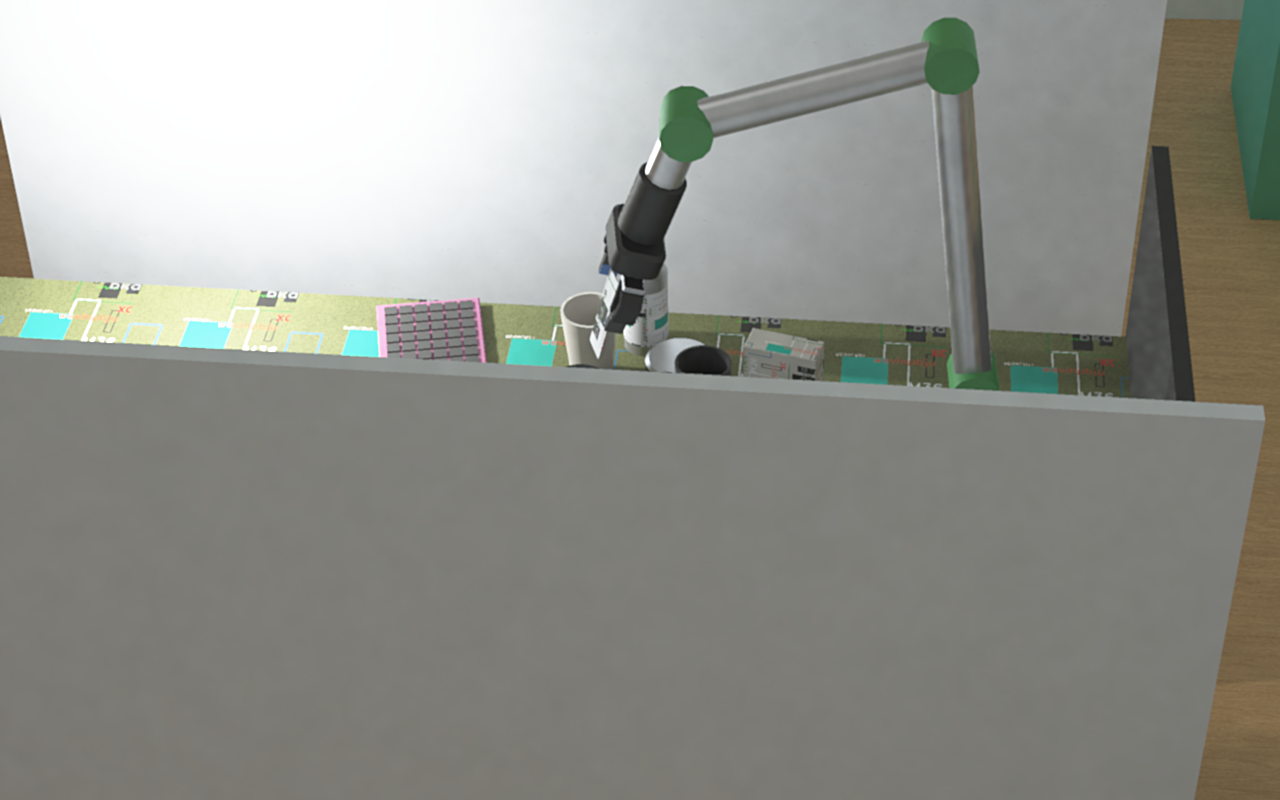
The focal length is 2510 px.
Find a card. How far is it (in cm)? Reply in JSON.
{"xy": [603, 314], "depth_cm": 269.1}
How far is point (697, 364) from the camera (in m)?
2.938
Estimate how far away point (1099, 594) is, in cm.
226.9
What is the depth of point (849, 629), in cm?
233.0
